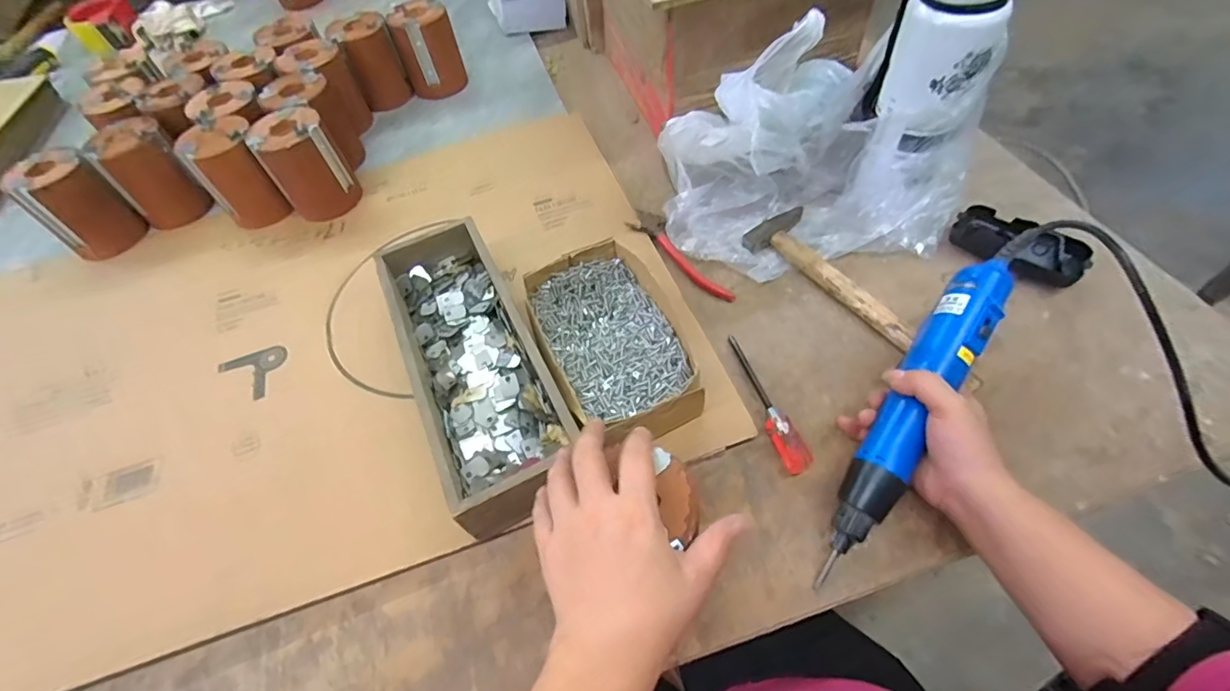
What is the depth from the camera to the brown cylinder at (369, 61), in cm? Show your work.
Opposite edges: (350, 17), (388, 111)
Real span parallel to the image plane: about 13.9 cm
Span in pixels = sqrt((388 - 350)^2 + (111 - 17)^2) = 101 px
Focal length: about 540 px
Depth = focal length * real span / span in pixels = 540 * 13.9 / 101 = 74.3 cm
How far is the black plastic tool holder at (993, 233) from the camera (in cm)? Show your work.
Opposite edges: (955, 220), (1085, 273)
Real span parallel to the image plane: about 13.3 cm
Span in pixels = sqrt((1085 - 955)^2 + (273 - 220)^2) = 140 px
Depth = focal length * real span / span in pixels = 540 * 13.3 / 140 = 51.3 cm
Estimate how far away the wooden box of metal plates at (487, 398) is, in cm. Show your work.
Opposite edges: (416, 237), (522, 522)
Real span parallel to the image plane: about 26.3 cm
Span in pixels = sqrt((522 - 416)^2 + (522 - 237)^2) = 304 px
Depth = focal length * real span / span in pixels = 540 * 26.3 / 304 = 46.7 cm
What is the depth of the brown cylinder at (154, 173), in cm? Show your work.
Opposite edges: (110, 124), (184, 226)
Real span parallel to the image plane: about 14.8 cm
Span in pixels = sqrt((184 - 110)^2 + (226 - 124)^2) = 126 px
Depth = focal length * real span / span in pixels = 540 * 14.8 / 126 = 63.4 cm
